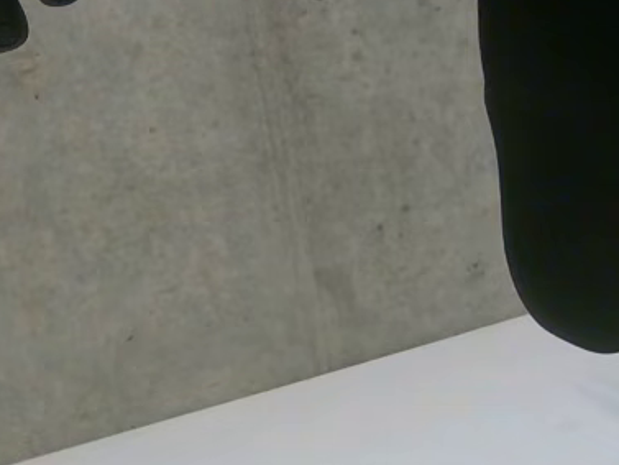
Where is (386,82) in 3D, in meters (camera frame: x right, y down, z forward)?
(0.089, -0.175, 0.754)

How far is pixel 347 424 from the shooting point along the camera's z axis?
63.4cm

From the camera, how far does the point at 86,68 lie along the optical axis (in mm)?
654

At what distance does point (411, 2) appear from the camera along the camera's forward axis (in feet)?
2.464

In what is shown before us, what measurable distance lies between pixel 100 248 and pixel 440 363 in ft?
1.291

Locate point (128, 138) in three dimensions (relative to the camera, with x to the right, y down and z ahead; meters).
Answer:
(-0.194, -0.101, 0.676)

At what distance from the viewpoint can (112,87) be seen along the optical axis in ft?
2.180

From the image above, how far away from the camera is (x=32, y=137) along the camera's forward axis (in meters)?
0.646

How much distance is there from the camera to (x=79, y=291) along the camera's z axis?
680 mm

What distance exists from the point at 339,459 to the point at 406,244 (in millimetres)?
293

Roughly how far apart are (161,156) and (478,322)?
0.438 m

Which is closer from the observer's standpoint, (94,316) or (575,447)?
(575,447)

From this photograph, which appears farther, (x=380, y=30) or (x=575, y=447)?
(x=380, y=30)

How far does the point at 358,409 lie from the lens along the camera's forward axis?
661 mm

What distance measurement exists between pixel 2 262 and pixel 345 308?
38.7cm

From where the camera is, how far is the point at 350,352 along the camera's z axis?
0.780m

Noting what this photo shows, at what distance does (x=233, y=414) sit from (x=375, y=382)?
0.158m

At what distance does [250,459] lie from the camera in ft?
1.980

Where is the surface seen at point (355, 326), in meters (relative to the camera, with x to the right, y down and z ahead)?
(0.053, 0.110, 0.779)

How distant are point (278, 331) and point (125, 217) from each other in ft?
0.715
